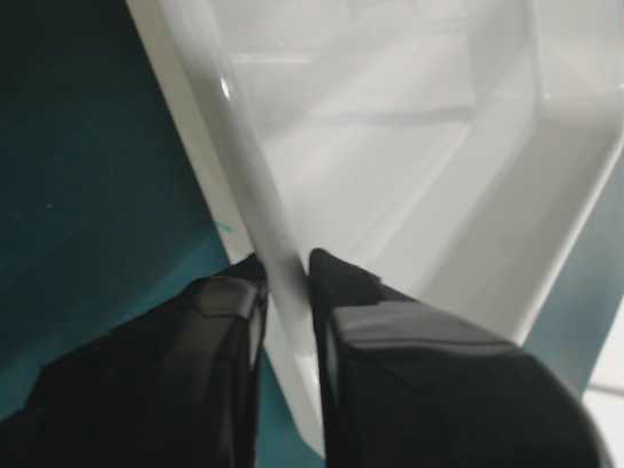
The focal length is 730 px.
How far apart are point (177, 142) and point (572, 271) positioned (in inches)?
13.26

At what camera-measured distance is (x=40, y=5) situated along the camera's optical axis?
14.8 centimetres

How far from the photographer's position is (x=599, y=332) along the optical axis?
513 mm

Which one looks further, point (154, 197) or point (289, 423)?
point (289, 423)

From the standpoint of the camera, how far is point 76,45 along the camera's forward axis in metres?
0.16

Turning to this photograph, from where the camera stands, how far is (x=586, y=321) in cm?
48.4

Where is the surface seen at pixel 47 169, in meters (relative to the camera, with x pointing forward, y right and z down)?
(0.152, -0.056, -0.014)

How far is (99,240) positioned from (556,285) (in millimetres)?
328

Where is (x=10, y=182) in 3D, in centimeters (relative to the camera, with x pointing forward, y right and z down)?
(14.6, -6.1, -1.0)

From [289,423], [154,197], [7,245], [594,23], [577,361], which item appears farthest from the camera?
[577,361]

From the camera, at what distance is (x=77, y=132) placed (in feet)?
0.52

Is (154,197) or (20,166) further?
(154,197)

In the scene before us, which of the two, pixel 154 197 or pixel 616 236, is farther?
pixel 616 236

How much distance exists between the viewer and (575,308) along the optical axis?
1.517 ft

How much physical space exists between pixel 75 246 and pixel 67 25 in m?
0.05

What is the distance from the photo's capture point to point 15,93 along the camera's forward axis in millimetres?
145

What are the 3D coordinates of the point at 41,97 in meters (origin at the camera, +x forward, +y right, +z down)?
(0.150, -0.056, -0.028)

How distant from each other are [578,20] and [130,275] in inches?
10.79

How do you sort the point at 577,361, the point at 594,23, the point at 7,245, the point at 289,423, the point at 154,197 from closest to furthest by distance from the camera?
the point at 7,245, the point at 154,197, the point at 289,423, the point at 594,23, the point at 577,361

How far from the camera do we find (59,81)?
0.501 ft

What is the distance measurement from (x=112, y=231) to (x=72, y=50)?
4.1 cm

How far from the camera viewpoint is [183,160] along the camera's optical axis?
18.3cm

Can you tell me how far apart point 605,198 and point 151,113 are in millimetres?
399
